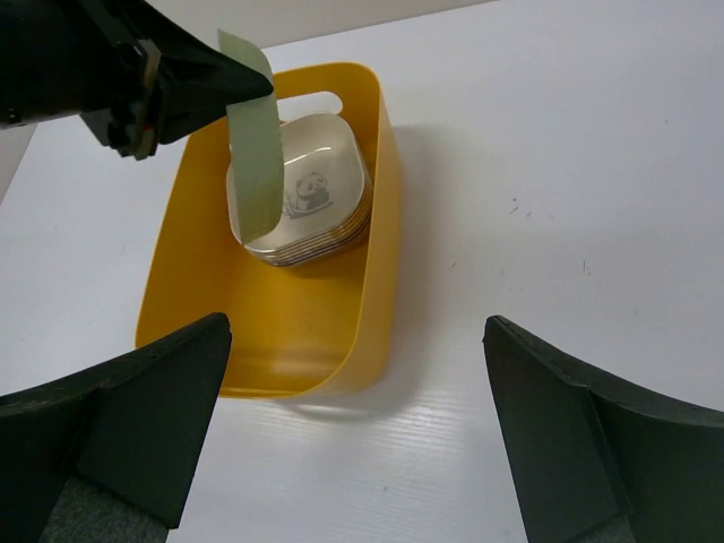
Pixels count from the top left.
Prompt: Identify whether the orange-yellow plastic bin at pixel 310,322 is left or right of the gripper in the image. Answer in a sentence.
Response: To grasp the orange-yellow plastic bin at pixel 310,322, the jaws have to slide left.

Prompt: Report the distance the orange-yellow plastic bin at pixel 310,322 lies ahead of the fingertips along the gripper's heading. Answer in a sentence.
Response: Only counting the approach direction, the orange-yellow plastic bin at pixel 310,322 is forward of the fingertip plane by 16.9 centimeters.

